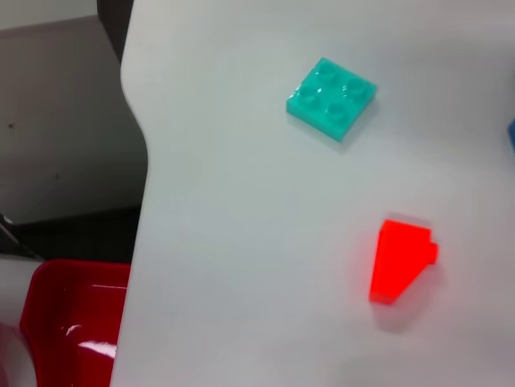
Query: From the image, estimate how long the red block at column 401, row 261 really is.
(1) 4 cm (2) 3 cm
Result: 2
Query: Depth estimate for the red container at column 76, row 314, please.
(1) 72 cm (2) 46 cm
Result: 1
Query: how far away is the red block at column 401, row 261 from the camera in this shot
(1) 14 cm (2) 22 cm
Result: 2
Query: What is the direct line distance between the red container at column 76, row 314 and the red block at column 401, row 261?
(1) 60 cm (2) 85 cm
Result: 1
